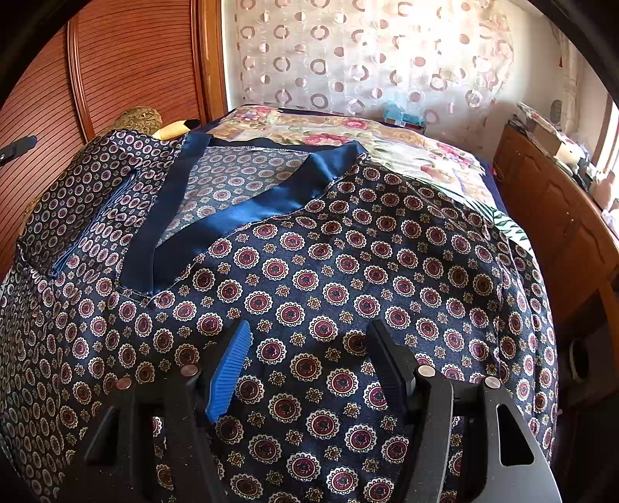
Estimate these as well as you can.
Estimate how far from the lens the surface at column 344, row 257 is. I need it in centimetres. Round it.

About 16 centimeters

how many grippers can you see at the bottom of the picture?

two grippers

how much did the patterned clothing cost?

can't tell from the photo

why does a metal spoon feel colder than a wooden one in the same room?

metal conducts heat away from your hand faster than wood does.

The surface at column 272, row 315 vs the surface at column 452, row 144: is the first one nearer the camera? Write 1 for yes and 0 for no.

1

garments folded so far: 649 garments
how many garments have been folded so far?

649 garments

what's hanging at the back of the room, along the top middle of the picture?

it's a pale, sheer curtain with a pattern of rings and dots.

what depth is the navy garment at column 310, row 271 at
I need it in centimetres. Round it.

About 15 centimeters

